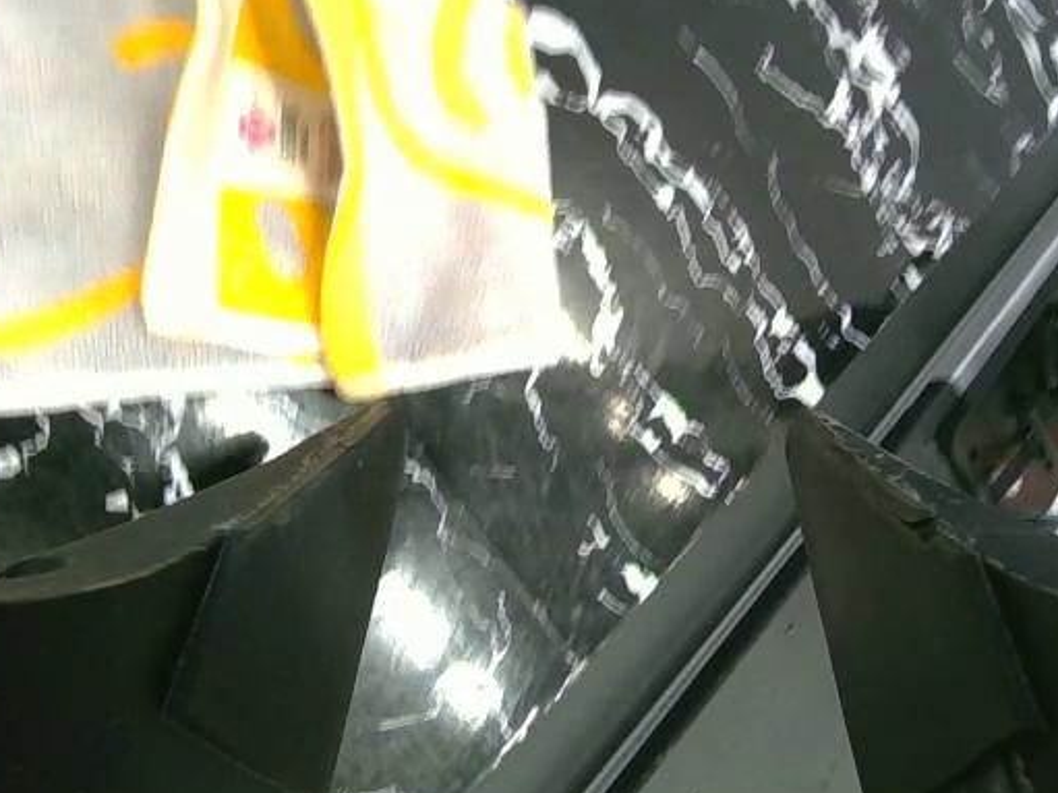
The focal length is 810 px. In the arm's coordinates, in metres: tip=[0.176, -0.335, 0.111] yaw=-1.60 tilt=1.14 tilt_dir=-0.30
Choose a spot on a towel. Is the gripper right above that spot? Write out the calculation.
Towel: at (361, 121)
Going straight down, the gripper lands at: (415, 454)
Gap right in the image ~ -0.031 m
Gap up in the image ~ 0.081 m
Image right, in the arm's axes = (cos(yaw), sin(yaw)) = (cos(-1.60), sin(-1.60)) = (-0.029, -1.000)
Image up, in the arm's axes = (-sin(yaw), cos(yaw)) = (1.000, -0.029)
Move = gap right * image right + gap up * image up = -0.031 * (-0.029, -1.000) + 0.081 * (1.000, -0.029) = (0.082, 0.029) m
Goal = tip + move = (0.176, -0.335) + (0.082, 0.029) = (0.258, -0.306) m
Distance to move = sqrt(0.082**2 + 0.029**2) = 0.087 m
Lined up (within 0.02 m)? 0.087 >= 0.02, so no
